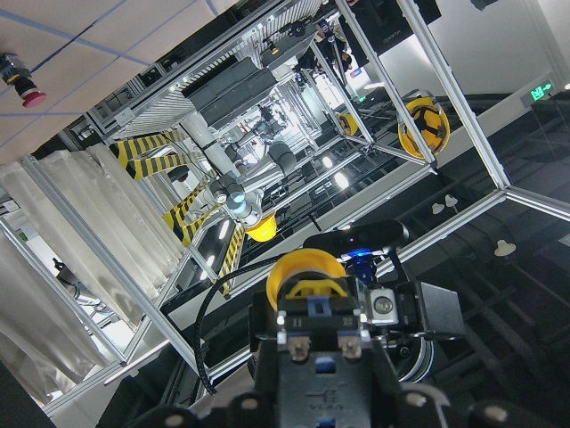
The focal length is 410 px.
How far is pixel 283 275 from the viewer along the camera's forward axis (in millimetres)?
198

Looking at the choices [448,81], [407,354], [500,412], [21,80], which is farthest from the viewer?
[448,81]

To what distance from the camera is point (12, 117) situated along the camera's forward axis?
0.86m

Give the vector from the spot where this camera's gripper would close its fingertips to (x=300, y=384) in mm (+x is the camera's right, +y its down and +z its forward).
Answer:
(-8, -6, -35)

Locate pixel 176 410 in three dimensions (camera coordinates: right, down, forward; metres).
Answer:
(-0.029, 0.051, 0.106)

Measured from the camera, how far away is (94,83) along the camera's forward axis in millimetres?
954

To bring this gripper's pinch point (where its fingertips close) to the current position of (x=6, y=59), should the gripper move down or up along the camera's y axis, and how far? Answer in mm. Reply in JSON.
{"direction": "up", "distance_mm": 298}

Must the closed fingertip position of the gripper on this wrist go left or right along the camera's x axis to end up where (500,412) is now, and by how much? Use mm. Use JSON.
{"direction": "right", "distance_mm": 39}

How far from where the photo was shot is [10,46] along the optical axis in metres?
0.63

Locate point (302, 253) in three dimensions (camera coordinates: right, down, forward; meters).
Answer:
(0.007, 0.020, 0.204)

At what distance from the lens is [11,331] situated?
4.964ft

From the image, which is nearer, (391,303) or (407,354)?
(391,303)

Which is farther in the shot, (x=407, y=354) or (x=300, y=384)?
(x=407, y=354)

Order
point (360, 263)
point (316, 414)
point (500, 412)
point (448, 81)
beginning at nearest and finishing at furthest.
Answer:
1. point (500, 412)
2. point (316, 414)
3. point (360, 263)
4. point (448, 81)

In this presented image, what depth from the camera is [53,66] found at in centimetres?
76.9

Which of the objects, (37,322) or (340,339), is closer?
(340,339)

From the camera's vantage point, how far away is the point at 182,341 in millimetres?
1135

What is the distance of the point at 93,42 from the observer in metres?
0.78

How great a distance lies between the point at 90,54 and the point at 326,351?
0.87 meters

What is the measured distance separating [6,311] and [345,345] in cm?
176.4

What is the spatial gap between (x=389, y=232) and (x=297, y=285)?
0.585 feet

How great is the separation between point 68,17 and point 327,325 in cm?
71.9

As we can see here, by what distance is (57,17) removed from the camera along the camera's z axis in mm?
634

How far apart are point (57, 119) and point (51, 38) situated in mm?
374

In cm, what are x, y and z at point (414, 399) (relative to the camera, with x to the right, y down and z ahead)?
(3.3, 4.8, 10.7)

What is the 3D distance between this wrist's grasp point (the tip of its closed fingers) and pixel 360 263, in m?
0.20

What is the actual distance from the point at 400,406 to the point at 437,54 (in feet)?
3.74
